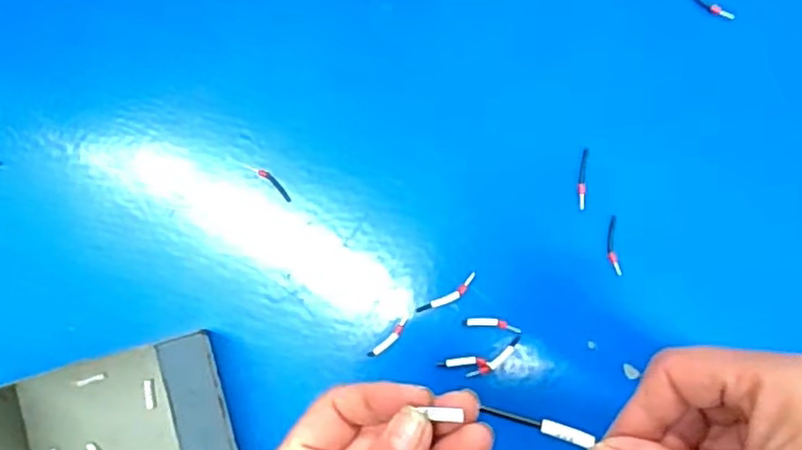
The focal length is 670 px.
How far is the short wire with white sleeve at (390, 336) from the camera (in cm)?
48.8
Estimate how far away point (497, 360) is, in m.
0.48
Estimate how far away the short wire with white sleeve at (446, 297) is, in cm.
48.8
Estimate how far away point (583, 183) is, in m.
0.49
